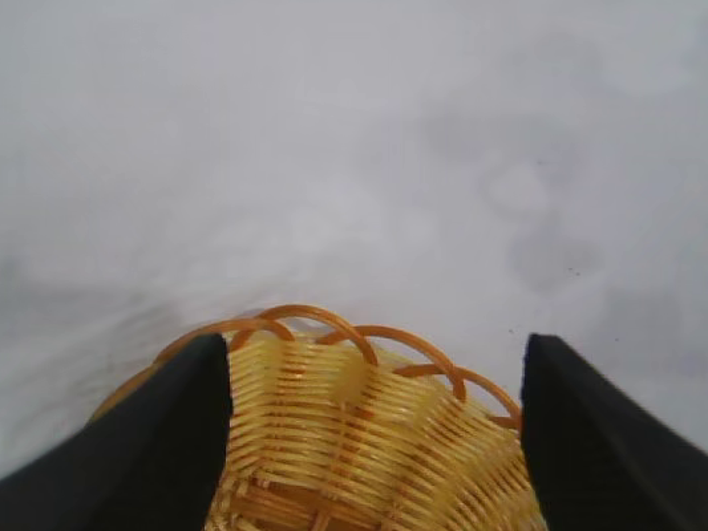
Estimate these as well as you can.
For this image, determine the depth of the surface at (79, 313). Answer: Maybe 22.8 centimeters.
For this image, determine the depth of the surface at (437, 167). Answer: Maybe 27.6 centimeters.
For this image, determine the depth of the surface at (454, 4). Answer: Maybe 29.3 centimeters.
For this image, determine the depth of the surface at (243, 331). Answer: Maybe 20.0 centimeters.
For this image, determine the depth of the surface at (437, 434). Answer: Maybe 22.1 centimeters.
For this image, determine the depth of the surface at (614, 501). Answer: Maybe 8.5 centimeters.
